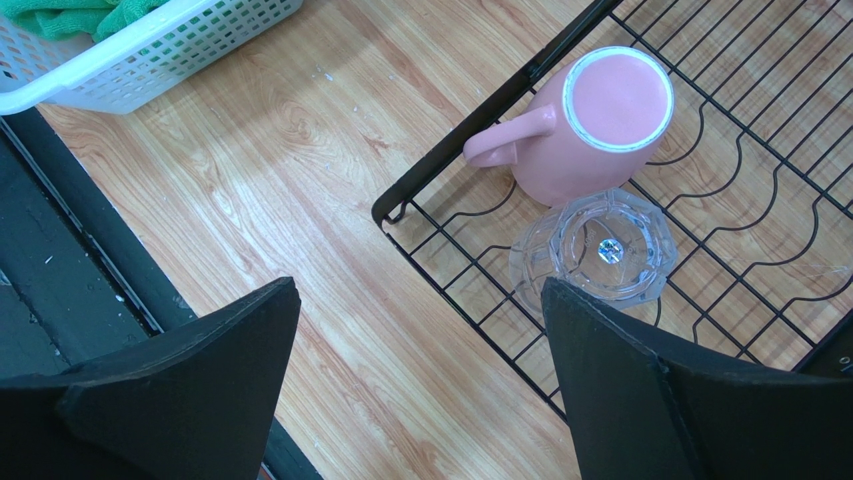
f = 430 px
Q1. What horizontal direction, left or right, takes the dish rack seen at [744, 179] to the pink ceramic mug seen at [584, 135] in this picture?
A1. Left

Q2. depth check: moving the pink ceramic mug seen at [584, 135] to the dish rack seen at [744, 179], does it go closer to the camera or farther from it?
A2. Farther

